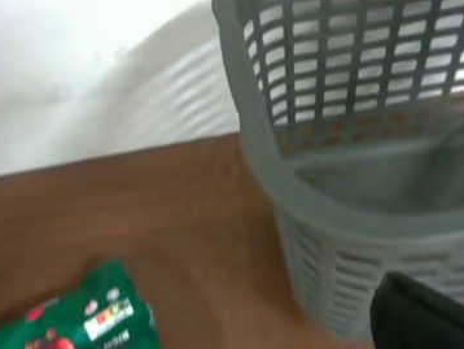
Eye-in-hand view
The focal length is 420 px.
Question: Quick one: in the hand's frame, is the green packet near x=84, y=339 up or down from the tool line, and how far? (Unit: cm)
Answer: down by 26.0cm

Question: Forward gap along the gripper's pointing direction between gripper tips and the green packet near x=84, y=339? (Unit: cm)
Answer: approximately 20.4cm

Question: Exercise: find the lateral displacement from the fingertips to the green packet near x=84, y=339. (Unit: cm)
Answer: left by 8.0cm

